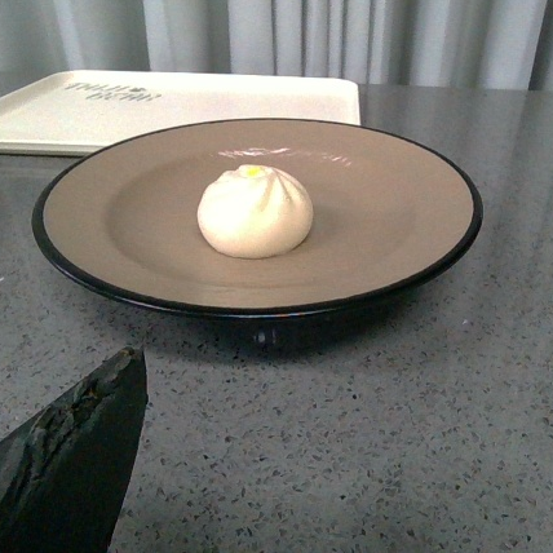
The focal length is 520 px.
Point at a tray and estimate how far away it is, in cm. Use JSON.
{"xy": [73, 113], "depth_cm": 54.0}
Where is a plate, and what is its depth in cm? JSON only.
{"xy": [397, 209], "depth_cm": 28.8}
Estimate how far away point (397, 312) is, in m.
0.259
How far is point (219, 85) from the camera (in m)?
0.641
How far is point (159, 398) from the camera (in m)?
0.207
